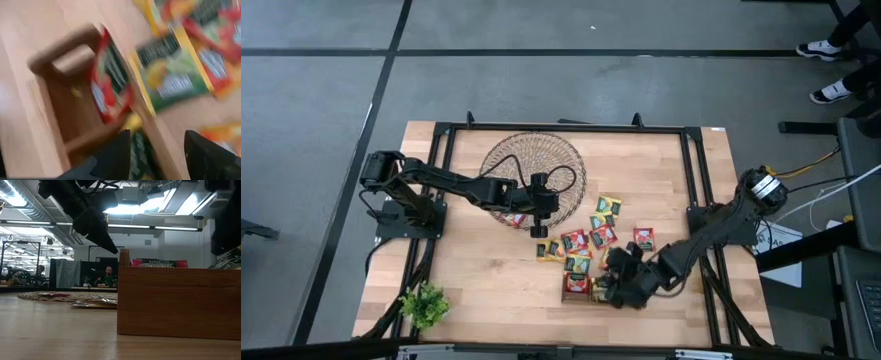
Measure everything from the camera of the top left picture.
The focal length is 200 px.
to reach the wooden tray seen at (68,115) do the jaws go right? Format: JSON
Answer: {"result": false}
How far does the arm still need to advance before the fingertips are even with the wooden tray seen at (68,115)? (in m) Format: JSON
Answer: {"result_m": 0.080}
